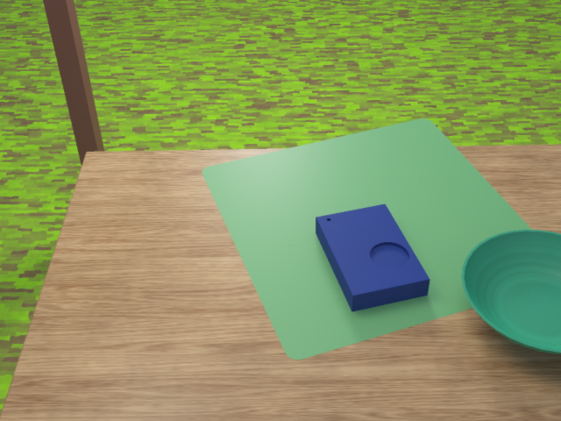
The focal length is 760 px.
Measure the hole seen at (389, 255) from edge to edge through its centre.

4.6 centimeters

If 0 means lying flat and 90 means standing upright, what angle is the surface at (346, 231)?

0°

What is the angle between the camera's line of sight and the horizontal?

40°

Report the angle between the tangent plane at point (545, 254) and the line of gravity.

48°

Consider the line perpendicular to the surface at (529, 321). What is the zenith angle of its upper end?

0°

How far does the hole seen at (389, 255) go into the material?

0.5 centimeters

